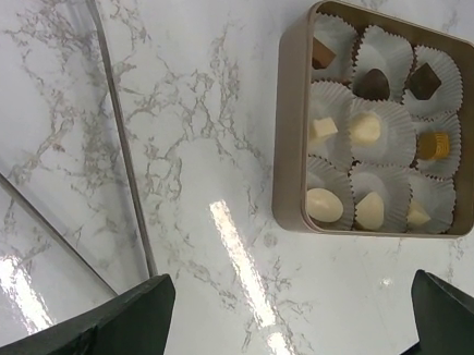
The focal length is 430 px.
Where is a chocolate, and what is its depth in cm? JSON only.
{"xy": [372, 87], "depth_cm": 38.8}
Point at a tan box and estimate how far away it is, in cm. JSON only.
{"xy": [296, 40], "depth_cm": 34.0}
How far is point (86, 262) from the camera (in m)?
0.31
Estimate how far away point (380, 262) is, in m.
0.43
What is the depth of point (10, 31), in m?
0.29
